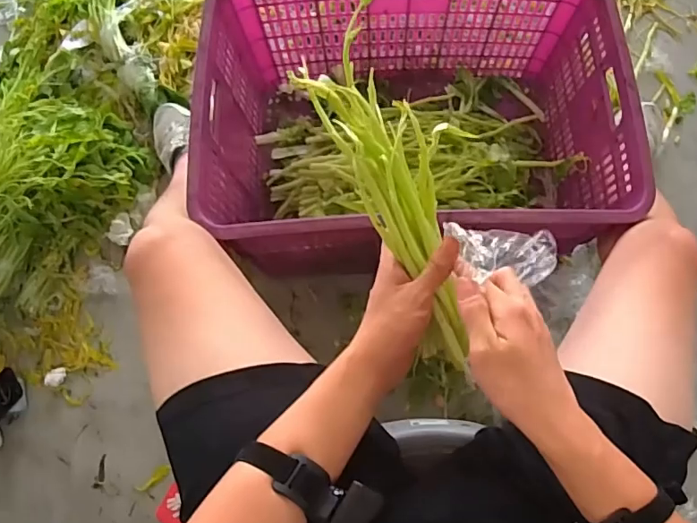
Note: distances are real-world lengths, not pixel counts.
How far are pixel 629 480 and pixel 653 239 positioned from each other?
334mm

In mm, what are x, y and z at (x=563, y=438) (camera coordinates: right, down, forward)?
(152, 127, 359)

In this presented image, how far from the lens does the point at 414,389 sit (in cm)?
95.3

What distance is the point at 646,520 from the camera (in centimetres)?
32.8

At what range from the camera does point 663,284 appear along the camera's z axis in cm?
52.0

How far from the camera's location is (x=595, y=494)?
350mm

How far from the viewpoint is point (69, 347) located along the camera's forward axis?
1022 millimetres

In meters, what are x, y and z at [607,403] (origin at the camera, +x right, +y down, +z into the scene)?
(0.240, 0.133, 0.463)

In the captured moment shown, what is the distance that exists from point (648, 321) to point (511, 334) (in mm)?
211

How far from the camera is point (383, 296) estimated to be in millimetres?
472

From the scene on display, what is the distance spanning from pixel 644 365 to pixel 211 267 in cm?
44.5

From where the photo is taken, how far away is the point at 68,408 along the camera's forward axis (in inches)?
39.95

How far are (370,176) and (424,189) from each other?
0.051 metres

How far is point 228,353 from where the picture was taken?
496 millimetres

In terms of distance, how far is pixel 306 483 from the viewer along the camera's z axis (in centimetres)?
38.8

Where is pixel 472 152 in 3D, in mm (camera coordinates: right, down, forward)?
(196, -177, 860)
